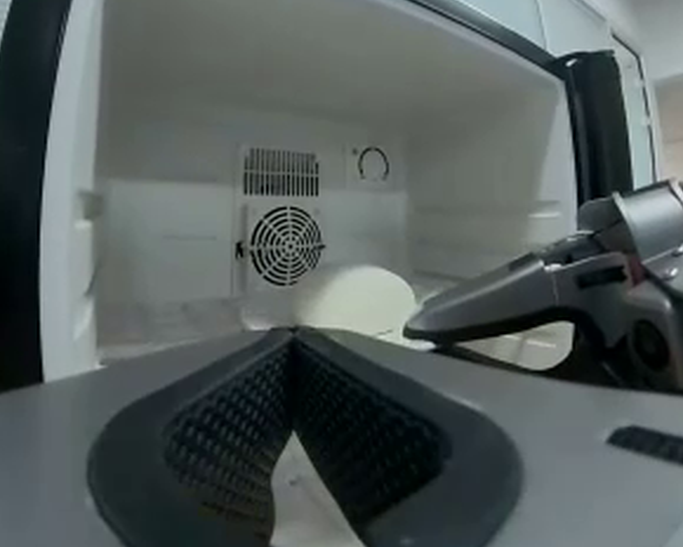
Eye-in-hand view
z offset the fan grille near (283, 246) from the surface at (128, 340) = 15.2 centimetres
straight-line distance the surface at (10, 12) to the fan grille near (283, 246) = 29.8 centimetres
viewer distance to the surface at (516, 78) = 24.7 centimetres
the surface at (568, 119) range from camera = 27.6 centimetres
